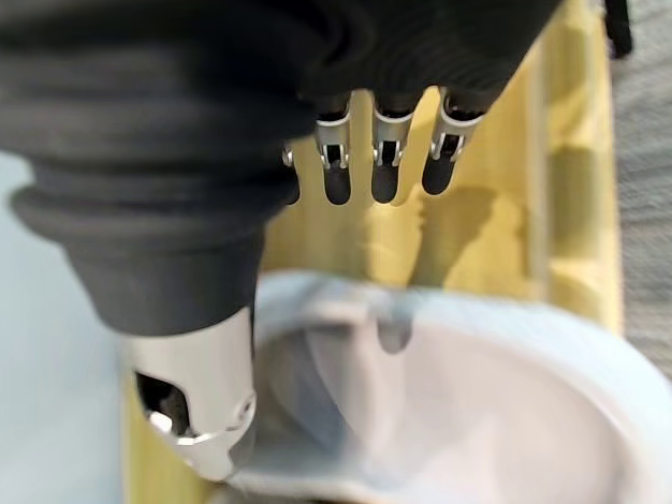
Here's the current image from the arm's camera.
- the spot at (457, 440) depth estimate (centimetres): 14.6
- camera depth of the spot at (622, 121) (centimetres): 48.1
- estimated 3D distance, the spot at (179, 391) to the spot at (626, 98) (centimetres): 63.7
- sensor-to-spot at (586, 169) distance (centimetres): 15.7
- range to the spot at (626, 98) (centimetres): 47.9
- the spot at (234, 309) depth (centimetres): 6.2
- the spot at (316, 100) camera range (centimetres): 6.9
